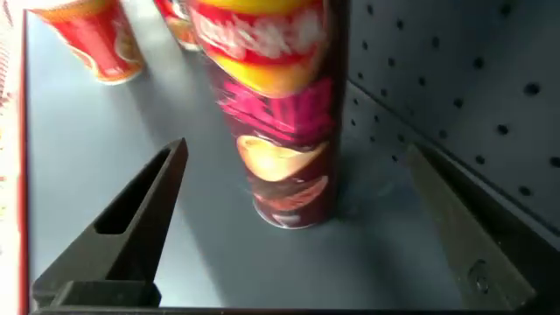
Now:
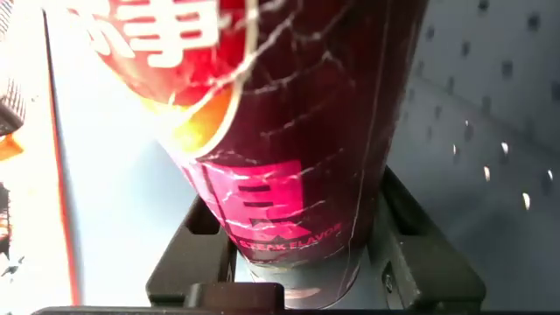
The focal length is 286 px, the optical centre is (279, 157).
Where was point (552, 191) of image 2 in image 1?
hidden
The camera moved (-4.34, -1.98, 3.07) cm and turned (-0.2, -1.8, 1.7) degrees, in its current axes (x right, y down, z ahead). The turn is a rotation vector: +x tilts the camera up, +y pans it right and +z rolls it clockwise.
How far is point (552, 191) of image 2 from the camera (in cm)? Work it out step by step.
Match in image 1: hidden, so can't triangulate
Depth by eye ≈ 16.9 cm
